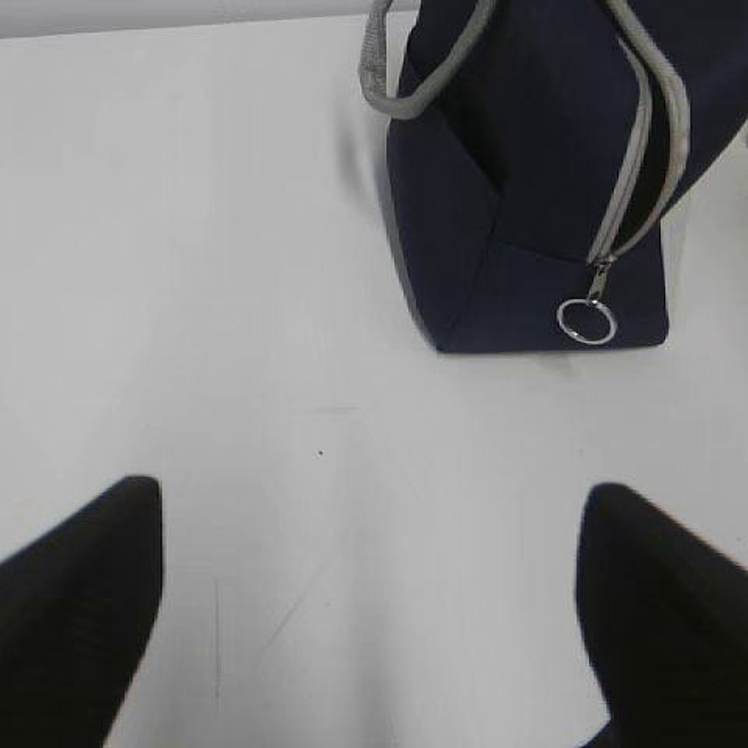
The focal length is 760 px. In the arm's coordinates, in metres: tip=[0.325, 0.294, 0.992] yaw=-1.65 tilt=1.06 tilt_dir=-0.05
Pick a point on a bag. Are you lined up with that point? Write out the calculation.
Bag: at (533, 187)
Where the gripper would land if lowered vertically: below the image
Error right in the image ≈ 0.069 m
Error up in the image ≈ 0.231 m
Image right, in the arm's axes = (cos(yaw), sin(yaw)) = (cos(-1.65), sin(-1.65)) = (-0.079, -0.997)
Image up, in the arm's axes = (-sin(yaw), cos(yaw)) = (0.997, -0.079)
Move = error right * image right + error up * image up = 0.069 * (-0.079, -0.997) + 0.231 * (0.997, -0.079) = (0.225, -0.087) m
Target = tip + move = (0.325, 0.294) + (0.225, -0.087) = (0.550, 0.207) m
Length of the move = sqrt(0.225^2 + (-0.087)^2) = 0.241 m
Lined up (within 0.02 m)? 0.241 >= 0.02, so no
